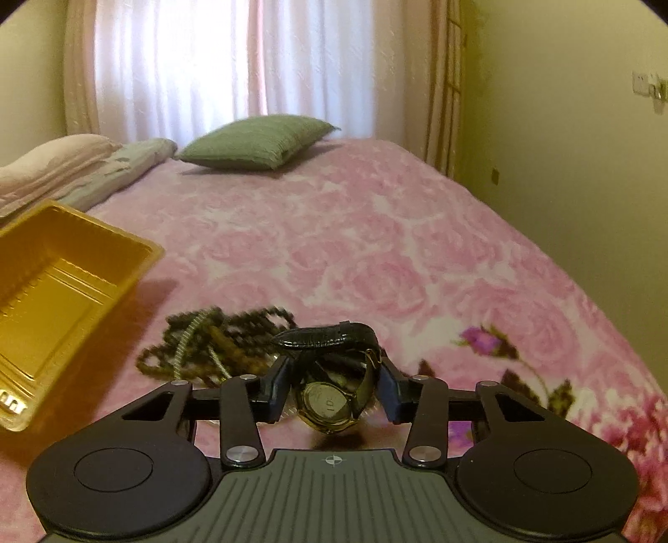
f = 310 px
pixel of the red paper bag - no red paper bag in this image
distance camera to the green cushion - 0.82 m
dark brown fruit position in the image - not in this picture
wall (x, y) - x=563, y=167
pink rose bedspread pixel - x=375, y=250
